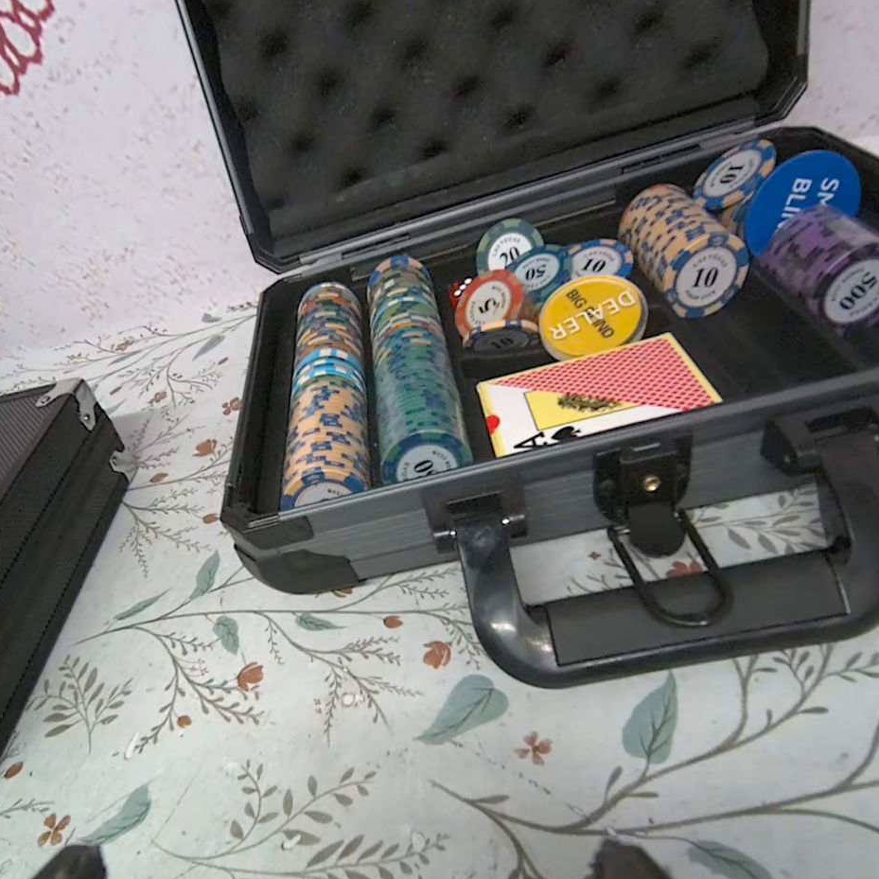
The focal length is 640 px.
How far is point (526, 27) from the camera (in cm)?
35.6
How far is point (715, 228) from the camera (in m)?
0.312
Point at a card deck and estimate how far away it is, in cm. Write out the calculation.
Pixel: (595, 391)
Edge pixels: (487, 421), (697, 368)
Span in the image = √((697 − 487)² + (421 − 368)²) = 217 px
Physical span ≈ 9.1 cm
Depth = focal length × physical span / span in the image = 640 × 9.1 / 217 = 26.8 cm
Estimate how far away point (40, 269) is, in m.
0.566
